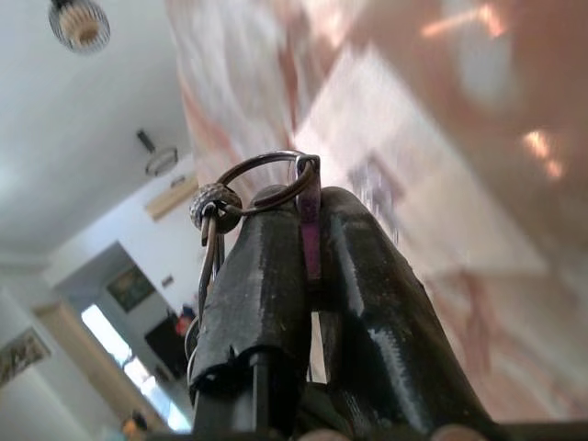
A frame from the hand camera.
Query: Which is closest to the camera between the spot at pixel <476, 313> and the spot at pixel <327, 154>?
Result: the spot at pixel <476, 313>
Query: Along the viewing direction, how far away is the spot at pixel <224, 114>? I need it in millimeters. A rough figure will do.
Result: 303 millimetres
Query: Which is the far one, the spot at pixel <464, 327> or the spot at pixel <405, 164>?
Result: the spot at pixel <464, 327>
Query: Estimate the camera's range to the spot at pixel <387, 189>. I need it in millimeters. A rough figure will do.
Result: 141 millimetres
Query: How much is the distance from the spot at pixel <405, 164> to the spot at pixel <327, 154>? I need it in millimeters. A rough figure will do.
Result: 55 millimetres
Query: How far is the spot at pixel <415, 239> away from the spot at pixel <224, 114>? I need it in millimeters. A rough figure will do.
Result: 213 millimetres
